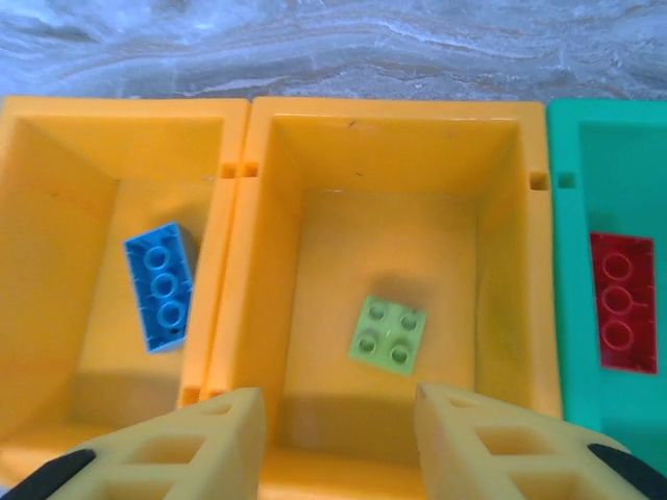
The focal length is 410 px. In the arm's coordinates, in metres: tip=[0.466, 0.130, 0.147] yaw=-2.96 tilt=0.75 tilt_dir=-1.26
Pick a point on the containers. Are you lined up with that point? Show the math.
Containers: pixel (241, 208)
Where the gripper would land if it went straight down: (367, 388)
Gap right in the image ≈ -0.043 m
Gap up in the image ≈ 0.070 m
Image right, in the arm's axes = (cos(yaw), sin(yaw)) = (cos(-2.96), sin(-2.96)) = (-0.984, -0.181)
Image up, in the arm's axes = (-sin(yaw), cos(yaw)) = (0.181, -0.984)
Move = gap right × image right + gap up × image up = -0.043 × (-0.984, -0.181) + 0.070 × (0.181, -0.984) = (0.055, -0.061) m
Target = tip + move = (0.466, 0.130) + (0.055, -0.061) = (0.521, 0.069) m
Distance to move = √(0.055² + (-0.061)²) = 0.082 m
Lined up (within 0.02 m)? 0.082 ≥ 0.02, so no
